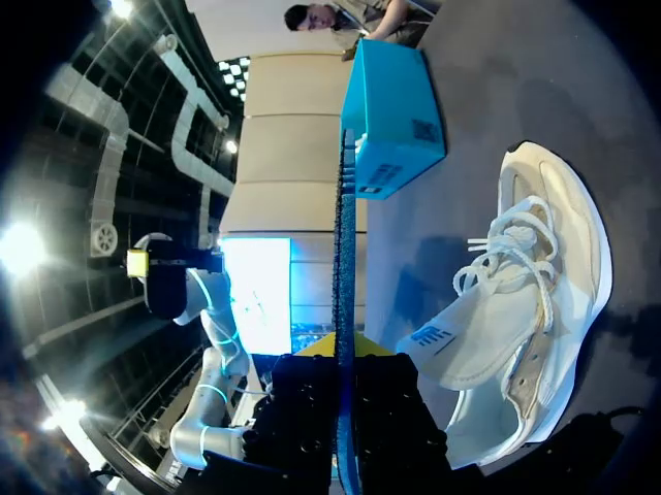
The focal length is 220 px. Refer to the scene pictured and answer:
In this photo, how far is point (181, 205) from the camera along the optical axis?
4168 mm

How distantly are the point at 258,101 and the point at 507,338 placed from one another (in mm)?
2767

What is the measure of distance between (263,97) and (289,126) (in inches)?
20.41

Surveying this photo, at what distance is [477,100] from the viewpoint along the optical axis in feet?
0.681

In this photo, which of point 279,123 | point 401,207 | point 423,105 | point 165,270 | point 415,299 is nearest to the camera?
point 165,270

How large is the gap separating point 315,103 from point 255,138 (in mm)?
780

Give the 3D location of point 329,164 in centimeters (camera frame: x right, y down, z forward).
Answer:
(-16.2, -96.4, 220.3)

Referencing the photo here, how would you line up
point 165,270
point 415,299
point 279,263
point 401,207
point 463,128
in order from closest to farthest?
point 165,270, point 463,128, point 415,299, point 401,207, point 279,263

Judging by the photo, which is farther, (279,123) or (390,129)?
(279,123)

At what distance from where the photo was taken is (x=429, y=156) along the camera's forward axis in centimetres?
32.8

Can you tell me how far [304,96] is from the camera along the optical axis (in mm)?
1951

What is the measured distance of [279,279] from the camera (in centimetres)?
179.8

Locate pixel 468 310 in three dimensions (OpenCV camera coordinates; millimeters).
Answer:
(68, 32, 103)

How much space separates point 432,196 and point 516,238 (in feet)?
0.967

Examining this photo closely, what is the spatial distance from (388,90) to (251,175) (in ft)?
7.205

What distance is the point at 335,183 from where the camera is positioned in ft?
7.366

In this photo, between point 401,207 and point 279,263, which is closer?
point 401,207

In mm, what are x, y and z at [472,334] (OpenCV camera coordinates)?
(61, 39, 86)

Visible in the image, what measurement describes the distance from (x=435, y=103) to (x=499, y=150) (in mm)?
195

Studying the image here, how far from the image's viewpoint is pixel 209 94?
3856 millimetres

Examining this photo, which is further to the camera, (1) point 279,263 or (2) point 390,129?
(1) point 279,263

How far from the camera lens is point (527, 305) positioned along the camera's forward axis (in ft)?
0.279

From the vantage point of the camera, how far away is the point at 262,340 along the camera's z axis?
5.781ft
